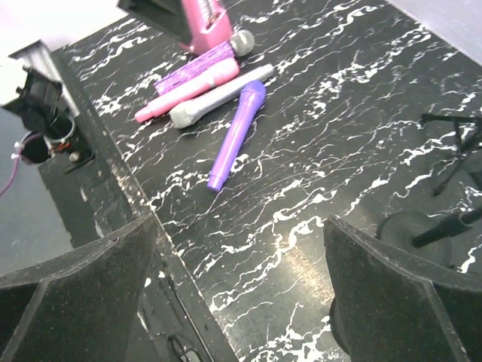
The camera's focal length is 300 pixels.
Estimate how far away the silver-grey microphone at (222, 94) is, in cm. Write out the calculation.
True size ~ 23.9 cm
Opposite edges: (171, 121), (274, 69)
Size in pixels = sqrt((274 - 171)**2 + (121 - 69)**2) = 115 px
Depth = focal length * true size / size in pixels = 300 * 23.9 / 115 = 62.3 cm
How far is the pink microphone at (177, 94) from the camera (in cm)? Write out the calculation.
True size ~ 23.6 cm
Opposite edges: (135, 116), (237, 64)
Size in pixels = sqrt((237 - 135)**2 + (116 - 64)**2) = 114 px
Depth = focal length * true size / size in pixels = 300 * 23.6 / 114 = 62.1 cm
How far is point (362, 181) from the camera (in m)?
0.52
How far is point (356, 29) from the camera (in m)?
0.67
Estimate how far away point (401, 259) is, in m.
0.09
